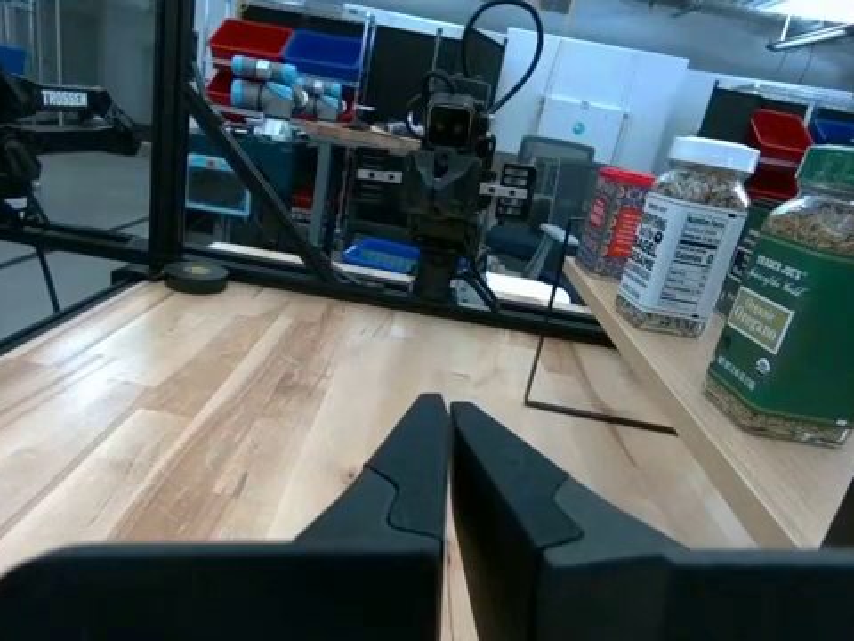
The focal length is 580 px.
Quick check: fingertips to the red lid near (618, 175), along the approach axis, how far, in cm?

34.9 centimetres.

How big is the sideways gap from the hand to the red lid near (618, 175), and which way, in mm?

158 millimetres to the right.

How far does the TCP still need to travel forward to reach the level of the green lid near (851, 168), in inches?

4.2 inches.

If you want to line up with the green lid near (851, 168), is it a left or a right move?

Right.

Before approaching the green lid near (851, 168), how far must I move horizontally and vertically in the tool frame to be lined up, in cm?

14.6 centimetres to the right, 3.7 centimetres up.

